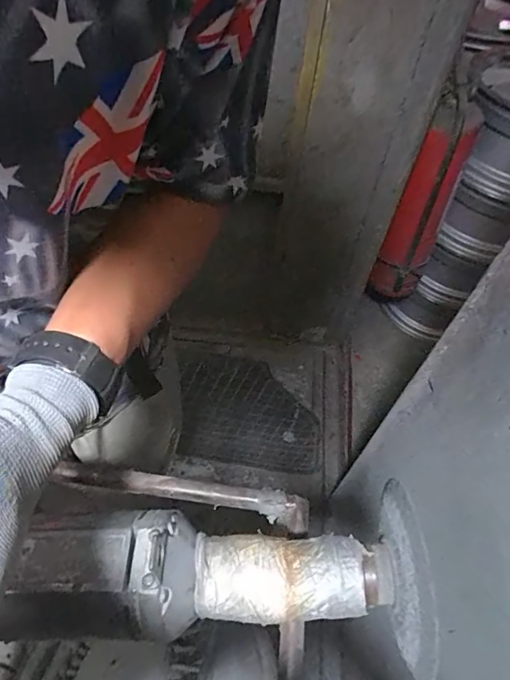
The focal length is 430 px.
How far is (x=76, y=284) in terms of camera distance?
0.906 feet

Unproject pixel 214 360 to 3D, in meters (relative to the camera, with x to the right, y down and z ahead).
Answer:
(-0.124, 0.064, 1.334)

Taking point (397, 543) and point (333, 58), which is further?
point (333, 58)

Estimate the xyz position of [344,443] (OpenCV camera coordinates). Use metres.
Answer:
(0.251, 0.289, 1.219)

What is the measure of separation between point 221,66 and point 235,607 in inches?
14.33

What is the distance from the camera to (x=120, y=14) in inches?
6.99

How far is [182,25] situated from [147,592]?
0.336 metres

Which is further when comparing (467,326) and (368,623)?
(368,623)

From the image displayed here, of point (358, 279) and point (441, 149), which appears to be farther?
point (358, 279)

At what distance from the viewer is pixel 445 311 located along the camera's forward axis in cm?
131.7

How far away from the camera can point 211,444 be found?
47.92 inches

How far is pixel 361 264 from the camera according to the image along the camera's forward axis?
44.31 inches

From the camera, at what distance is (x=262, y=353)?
1.365 m

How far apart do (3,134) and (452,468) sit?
0.570m

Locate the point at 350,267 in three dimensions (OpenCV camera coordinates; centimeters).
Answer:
(24.9, -19.1, 113.7)

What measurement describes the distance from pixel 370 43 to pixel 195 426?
96.7cm

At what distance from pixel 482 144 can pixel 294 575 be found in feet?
3.586

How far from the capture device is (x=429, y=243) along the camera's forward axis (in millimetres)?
1078

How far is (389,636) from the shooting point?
2.114 ft

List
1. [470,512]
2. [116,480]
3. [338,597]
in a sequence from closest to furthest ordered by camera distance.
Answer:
[338,597] < [116,480] < [470,512]

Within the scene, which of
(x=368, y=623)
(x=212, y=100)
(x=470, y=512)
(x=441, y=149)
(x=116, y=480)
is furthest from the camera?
(x=441, y=149)

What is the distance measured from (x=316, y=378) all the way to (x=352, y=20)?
0.885 meters

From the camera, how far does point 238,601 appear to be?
0.334 m
